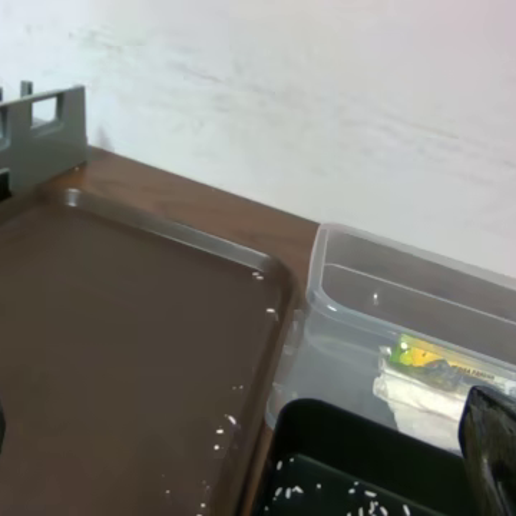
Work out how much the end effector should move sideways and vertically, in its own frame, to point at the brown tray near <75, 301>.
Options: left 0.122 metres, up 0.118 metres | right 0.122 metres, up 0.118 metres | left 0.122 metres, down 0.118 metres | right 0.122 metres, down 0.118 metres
left 0.122 metres, down 0.118 metres
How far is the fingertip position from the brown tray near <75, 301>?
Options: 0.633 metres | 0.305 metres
0.305 metres
